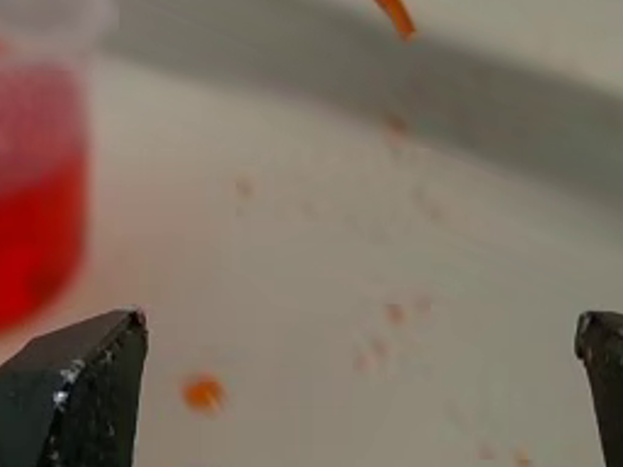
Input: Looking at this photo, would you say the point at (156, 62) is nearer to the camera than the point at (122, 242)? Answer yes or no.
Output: no
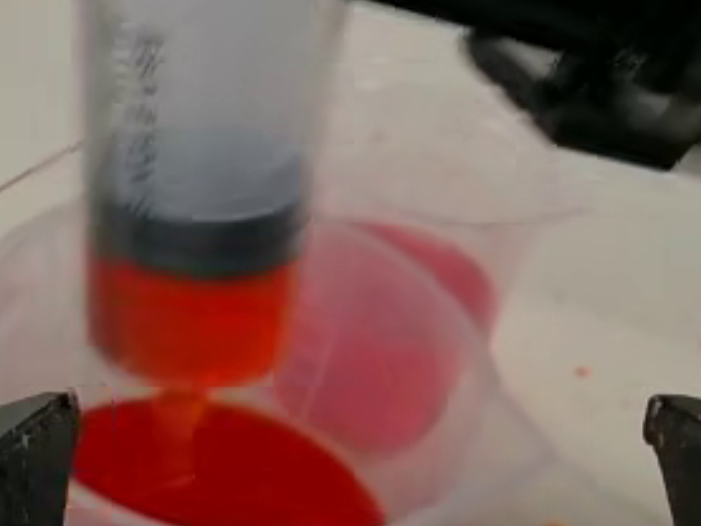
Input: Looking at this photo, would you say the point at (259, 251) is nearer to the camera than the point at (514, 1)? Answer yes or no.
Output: no
